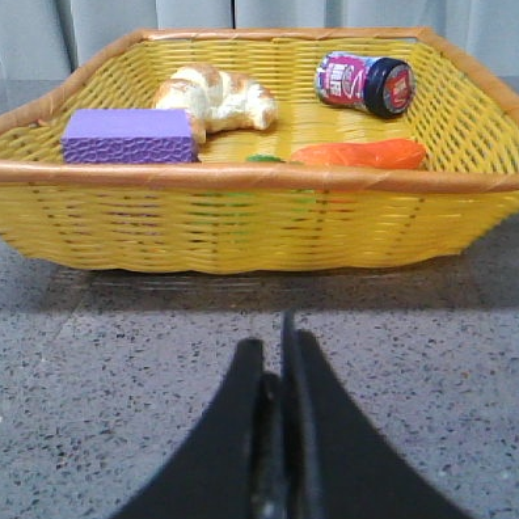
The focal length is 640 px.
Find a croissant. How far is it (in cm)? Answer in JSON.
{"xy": [222, 100], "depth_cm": 51.5}
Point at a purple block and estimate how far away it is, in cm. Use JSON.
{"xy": [100, 135], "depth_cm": 30.6}
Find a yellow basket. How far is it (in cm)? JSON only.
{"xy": [222, 214], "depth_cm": 27.4}
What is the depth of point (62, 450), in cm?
22.7
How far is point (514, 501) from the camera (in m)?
0.203
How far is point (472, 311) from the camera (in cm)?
29.8
